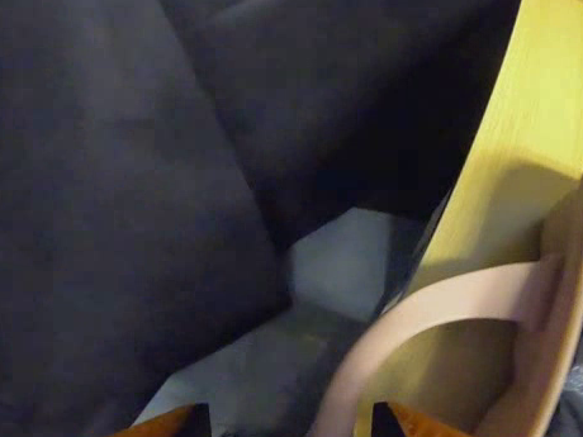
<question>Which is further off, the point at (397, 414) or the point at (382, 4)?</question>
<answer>The point at (382, 4)</answer>
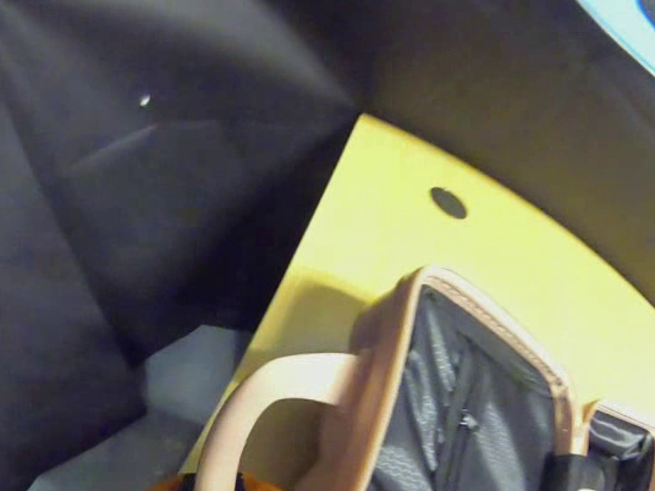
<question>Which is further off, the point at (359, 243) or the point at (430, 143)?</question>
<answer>The point at (430, 143)</answer>
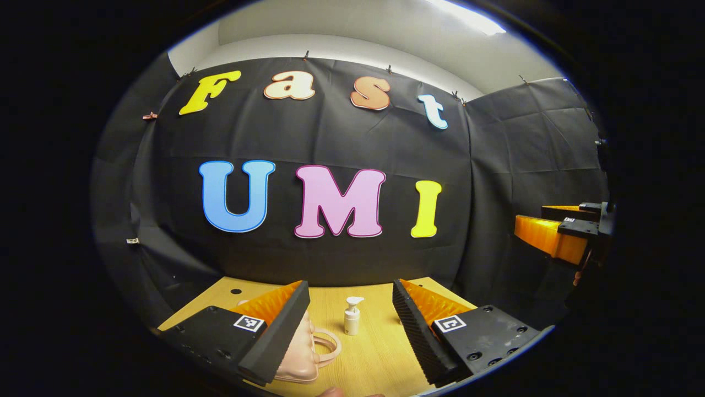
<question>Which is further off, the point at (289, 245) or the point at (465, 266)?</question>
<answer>The point at (465, 266)</answer>
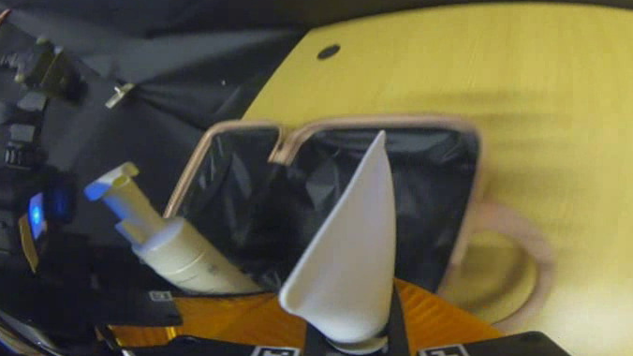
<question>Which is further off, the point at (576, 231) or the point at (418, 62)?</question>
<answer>The point at (418, 62)</answer>
